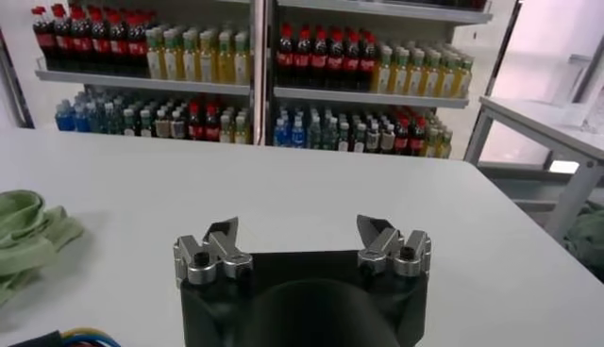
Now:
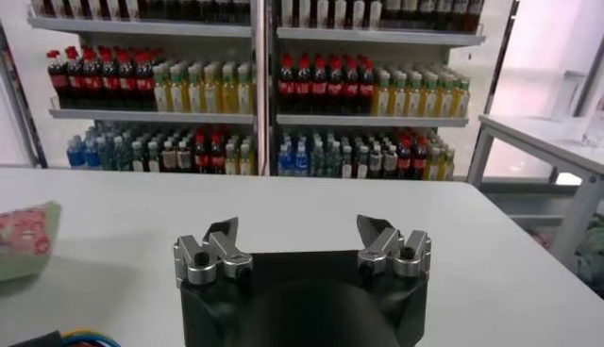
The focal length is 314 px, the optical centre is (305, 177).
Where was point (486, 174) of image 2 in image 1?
[482, 158]
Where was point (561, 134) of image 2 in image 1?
[561, 119]
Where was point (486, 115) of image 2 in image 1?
[487, 97]
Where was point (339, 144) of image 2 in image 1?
[336, 121]
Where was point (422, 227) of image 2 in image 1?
[419, 204]
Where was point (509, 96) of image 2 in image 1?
[511, 79]
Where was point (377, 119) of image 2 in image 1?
[377, 96]
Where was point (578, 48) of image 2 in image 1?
[585, 32]
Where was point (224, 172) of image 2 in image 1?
[218, 141]
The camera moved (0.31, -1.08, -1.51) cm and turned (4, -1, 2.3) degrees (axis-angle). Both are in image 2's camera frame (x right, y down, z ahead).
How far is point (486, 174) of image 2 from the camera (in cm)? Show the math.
Match in image 1: (482, 158)
Lens distortion: small
With the camera's turn undone = (482, 158) rotated by (-4, 1, -2.3) degrees = (488, 173)
Shift in x = 488 - 486 = 2 px, too small to triangulate
Depth: about 224.5 cm
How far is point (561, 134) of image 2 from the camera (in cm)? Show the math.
Match in image 1: (561, 119)
Lens distortion: small
With the camera's turn undone = (561, 119) rotated by (-4, 1, -2.3) degrees = (565, 130)
Shift in x = 565 - 561 = 4 px, too small to triangulate
Depth: about 102.1 cm
